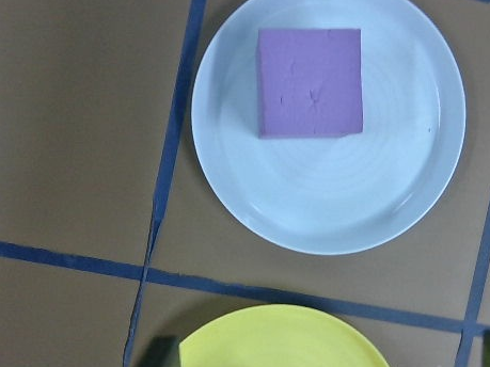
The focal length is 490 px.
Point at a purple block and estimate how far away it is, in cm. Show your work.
Location: (310, 84)
Edges: (310, 29), (310, 137)
Apparent size = 137 - 29 = 108 px
Actual size ~ 6.3 cm
Distance from the camera = focal length * actual size / apparent size = 490 * 6.3 / 108 = 28.6 cm
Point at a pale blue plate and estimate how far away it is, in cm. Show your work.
Location: (416, 178)
Edges: (192, 120), (465, 108)
Apparent size = sqrt((465 - 192)**2 + (120 - 108)**2) = 273 px
Actual size ~ 19.2 cm
Distance from the camera = focal length * actual size / apparent size = 490 * 19.2 / 273 = 34.5 cm
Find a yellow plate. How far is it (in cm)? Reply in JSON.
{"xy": [310, 348], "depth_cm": 35.5}
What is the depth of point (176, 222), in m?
0.347
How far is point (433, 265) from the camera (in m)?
0.366
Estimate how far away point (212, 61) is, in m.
0.331
